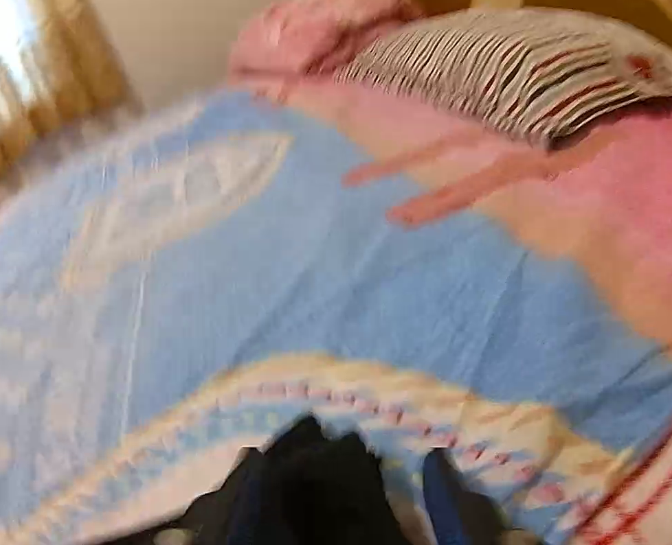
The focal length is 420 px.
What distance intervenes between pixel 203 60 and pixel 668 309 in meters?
2.317

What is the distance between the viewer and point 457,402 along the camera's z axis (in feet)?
0.531

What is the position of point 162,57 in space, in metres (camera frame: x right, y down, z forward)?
(-0.888, -1.166, 1.882)

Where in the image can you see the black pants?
[330,495]

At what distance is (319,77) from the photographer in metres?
0.869

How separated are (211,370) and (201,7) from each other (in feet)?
7.335

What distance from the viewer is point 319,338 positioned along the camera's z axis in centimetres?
23.5

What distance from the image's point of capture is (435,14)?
95.9 cm

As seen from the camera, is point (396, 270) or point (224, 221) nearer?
point (396, 270)

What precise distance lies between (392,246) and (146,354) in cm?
20.0

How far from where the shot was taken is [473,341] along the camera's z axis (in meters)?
0.190

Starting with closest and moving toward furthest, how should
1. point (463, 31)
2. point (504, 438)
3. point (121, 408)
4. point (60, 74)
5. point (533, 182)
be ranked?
point (504, 438) → point (121, 408) → point (533, 182) → point (463, 31) → point (60, 74)

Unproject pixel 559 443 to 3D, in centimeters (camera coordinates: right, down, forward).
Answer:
(7.8, 5.6, 12.3)

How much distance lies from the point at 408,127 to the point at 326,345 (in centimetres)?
37.6

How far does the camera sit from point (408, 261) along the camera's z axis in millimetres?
269

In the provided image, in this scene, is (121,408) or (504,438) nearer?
(504,438)

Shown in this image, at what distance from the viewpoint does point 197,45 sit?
192.0 centimetres

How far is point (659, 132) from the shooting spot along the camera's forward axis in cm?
34.9
